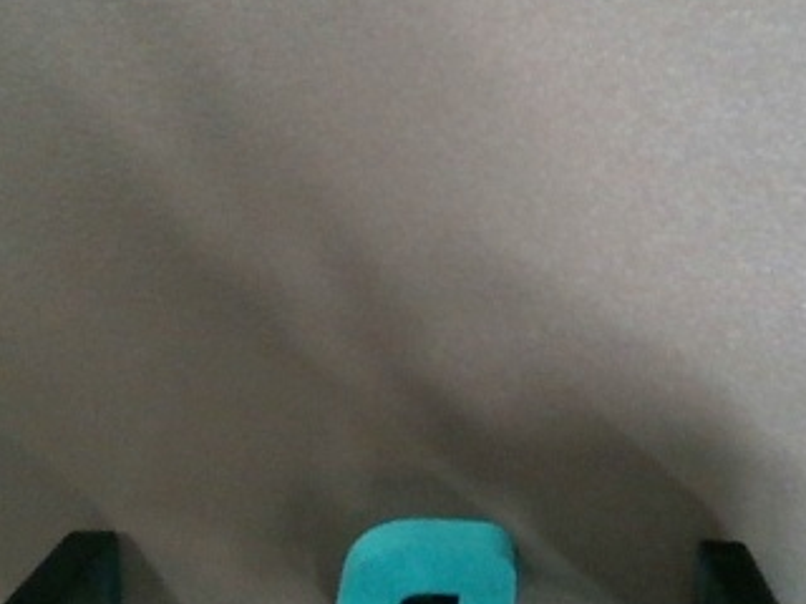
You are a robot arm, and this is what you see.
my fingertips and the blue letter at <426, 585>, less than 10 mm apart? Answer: Nope.
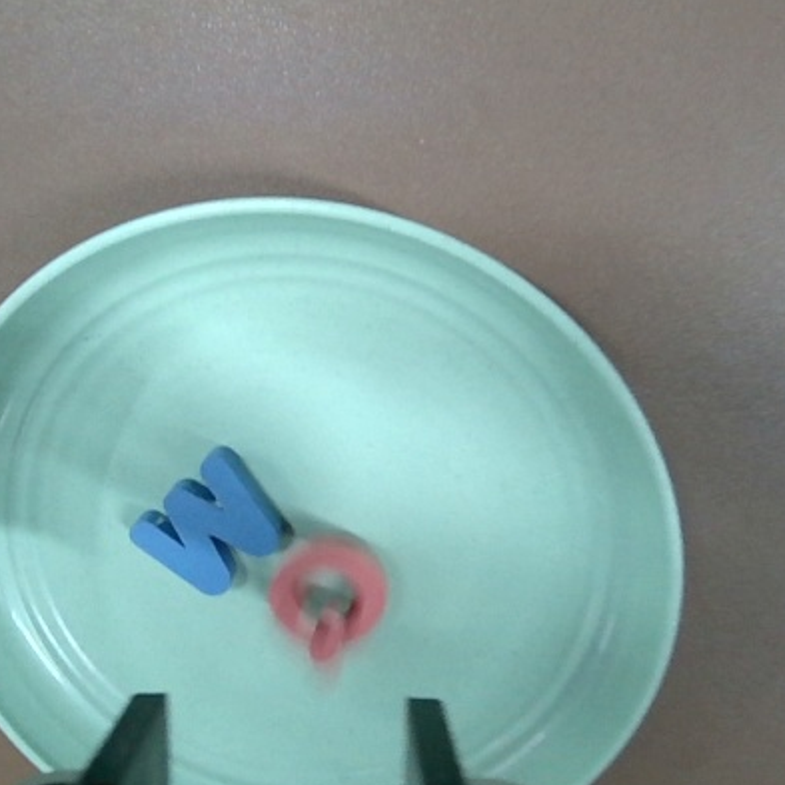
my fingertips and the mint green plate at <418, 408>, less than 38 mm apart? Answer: Nope.
